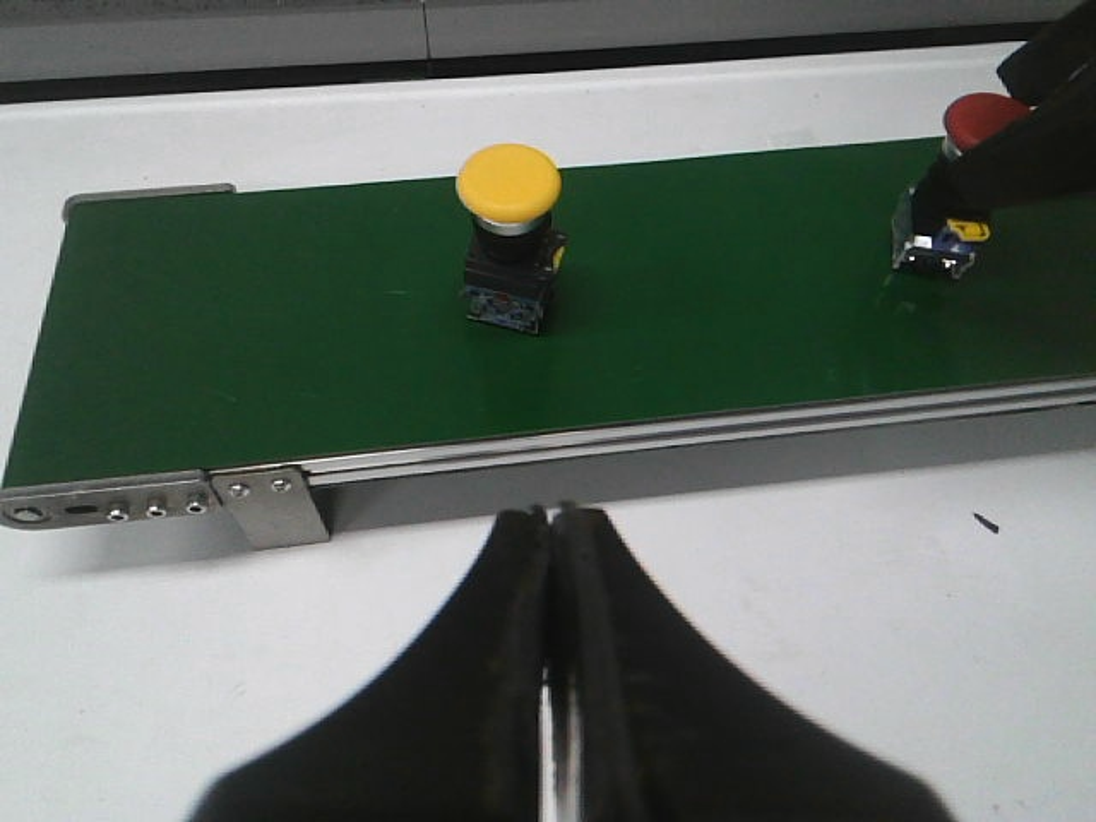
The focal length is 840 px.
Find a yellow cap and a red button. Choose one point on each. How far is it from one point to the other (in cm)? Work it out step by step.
Yellow cap: pixel (507, 184), depth ≈ 29.2 cm
Red button: pixel (980, 115), depth ≈ 32.5 cm
Gap in the image plane ≈ 18.3 cm
Depth gap = 32.5 - 29.2 = 3.3 cm
Straight-line distance = √(gap in the image plane² + depth gap²) = √(18.3² + 3.3²) = 18.6 cm
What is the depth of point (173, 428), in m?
0.328
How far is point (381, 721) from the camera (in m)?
0.067
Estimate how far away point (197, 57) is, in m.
0.536
